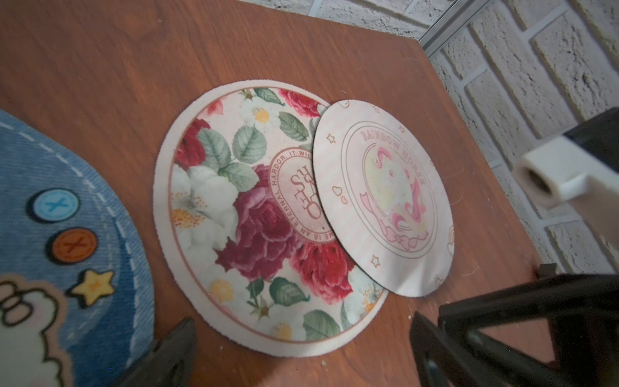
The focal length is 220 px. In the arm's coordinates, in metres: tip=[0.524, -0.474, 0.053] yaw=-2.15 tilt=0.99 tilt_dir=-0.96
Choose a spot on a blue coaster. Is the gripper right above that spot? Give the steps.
Blue coaster: at (76, 281)
Where the gripper would land: (279, 317)
Gap right in the image: about -0.087 m
Gap up in the image: about 0.014 m
Image right, in the arm's axes = (cos(yaw), sin(yaw)) = (cos(-2.15), sin(-2.15)) = (-0.547, -0.837)
Image up, in the arm's axes = (-sin(yaw), cos(yaw)) = (0.837, -0.547)
Move = gap right * image right + gap up * image up = -0.087 * (-0.547, -0.837) + 0.014 * (0.837, -0.547) = (0.059, 0.065) m
New position = tip + move = (0.524, -0.474) + (0.059, 0.065) = (0.583, -0.409) m
Distance to move = sqrt(0.059^2 + 0.065^2) = 0.088 m
Lined up (within 0.02 m)? 0.088 >= 0.02, so no
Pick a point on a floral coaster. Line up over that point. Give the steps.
Floral coaster: at (267, 276)
Where the gripper would land: (279, 317)
Gap right in the image: about -0.008 m
Gap up in the image: about 0.019 m
Image right, in the arm's axes = (cos(yaw), sin(yaw)) = (cos(-2.15), sin(-2.15)) = (-0.547, -0.837)
Image up, in the arm's axes = (-sin(yaw), cos(yaw)) = (0.837, -0.547)
Move = gap right * image right + gap up * image up = -0.008 * (-0.547, -0.837) + 0.019 * (0.837, -0.547) = (0.020, -0.004) m
New position = tip + move = (0.524, -0.474) + (0.020, -0.004) = (0.544, -0.478) m
Distance to move = sqrt(0.020^2 + (-0.004)^2) = 0.02040 m
Lined up before the move (within 0.02 m)? 0.02040 >= 0.02, so no
